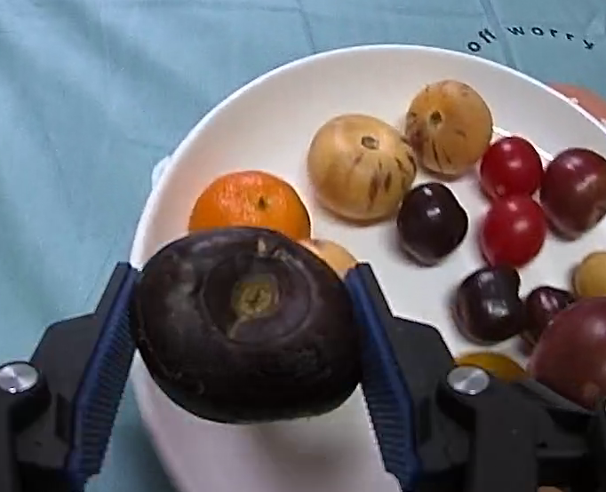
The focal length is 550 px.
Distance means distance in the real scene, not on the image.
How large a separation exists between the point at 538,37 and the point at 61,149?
314 millimetres

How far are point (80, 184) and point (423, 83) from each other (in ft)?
0.564

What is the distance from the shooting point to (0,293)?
20.0 cm

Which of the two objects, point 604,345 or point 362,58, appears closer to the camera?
point 604,345

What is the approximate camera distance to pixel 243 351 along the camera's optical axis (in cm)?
10.3

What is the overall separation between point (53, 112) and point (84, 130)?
0.070 feet

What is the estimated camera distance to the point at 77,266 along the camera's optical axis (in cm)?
21.2

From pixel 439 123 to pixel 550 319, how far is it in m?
0.098

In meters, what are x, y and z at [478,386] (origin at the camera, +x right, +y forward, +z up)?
(0.028, 0.083, -0.023)

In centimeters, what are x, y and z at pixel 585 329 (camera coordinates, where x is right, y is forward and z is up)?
(7.4, 12.9, -2.5)

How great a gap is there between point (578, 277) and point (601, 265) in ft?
0.039

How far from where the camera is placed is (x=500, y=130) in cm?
26.7

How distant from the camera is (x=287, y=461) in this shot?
185mm

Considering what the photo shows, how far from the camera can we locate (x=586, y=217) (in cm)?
23.3

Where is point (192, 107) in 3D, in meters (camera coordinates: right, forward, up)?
(-0.055, 0.262, 0.069)

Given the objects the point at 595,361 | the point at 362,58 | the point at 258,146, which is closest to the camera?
the point at 595,361

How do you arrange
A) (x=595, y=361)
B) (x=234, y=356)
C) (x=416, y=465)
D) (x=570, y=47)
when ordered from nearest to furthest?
(x=416, y=465), (x=234, y=356), (x=595, y=361), (x=570, y=47)

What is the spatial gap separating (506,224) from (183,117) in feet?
0.524

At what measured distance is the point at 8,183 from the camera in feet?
0.733

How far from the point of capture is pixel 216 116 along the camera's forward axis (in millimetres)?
217

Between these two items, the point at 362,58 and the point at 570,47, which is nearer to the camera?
the point at 362,58

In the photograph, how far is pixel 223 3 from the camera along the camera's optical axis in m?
0.305

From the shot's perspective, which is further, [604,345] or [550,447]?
[604,345]
